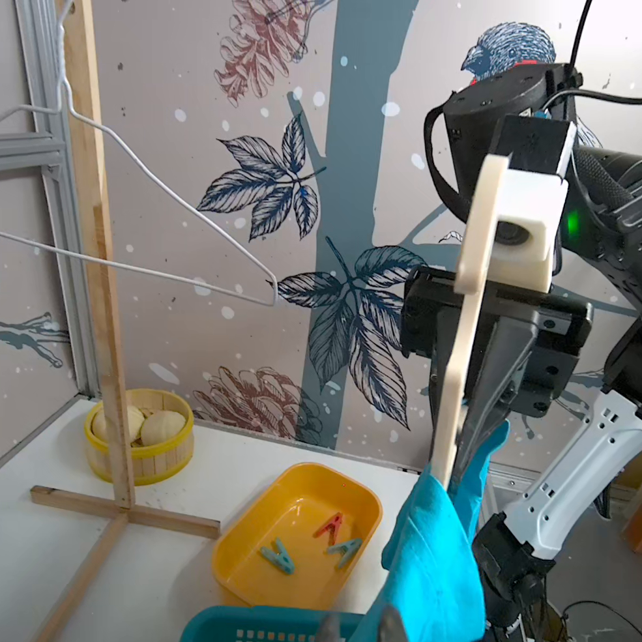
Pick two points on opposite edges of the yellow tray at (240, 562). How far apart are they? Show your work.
Actual size ≈ 17.5 cm
Opposite edges: (242, 512), (349, 578)
Size in the image = √((349 - 242)² + (578 - 512)²) = 126 px
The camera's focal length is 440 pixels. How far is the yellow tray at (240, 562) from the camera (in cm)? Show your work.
Distance from the camera = focal length · actual size / size in the image = 440 · 17.5 / 126 = 61.1 cm
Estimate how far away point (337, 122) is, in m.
0.64
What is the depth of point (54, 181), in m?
0.71
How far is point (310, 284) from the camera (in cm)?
76.2
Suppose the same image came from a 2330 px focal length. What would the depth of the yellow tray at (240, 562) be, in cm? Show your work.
Distance from the camera = focal length · actual size / size in the image = 2330 · 17.5 / 126 = 323.6 cm
